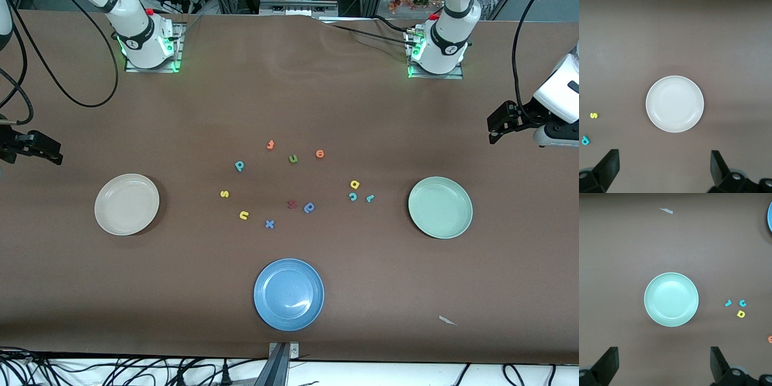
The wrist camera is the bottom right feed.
Input: The green plate @ x=671, y=300: how far in front of the fingers, along the direction the hand points (cm)?
Output: 41.9 centimeters
